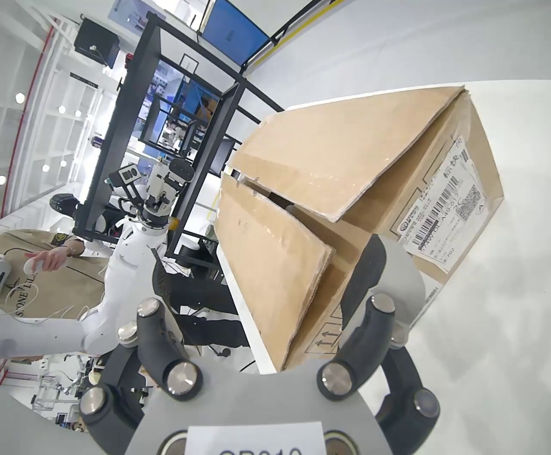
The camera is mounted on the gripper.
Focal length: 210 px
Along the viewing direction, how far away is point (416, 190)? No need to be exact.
~15cm
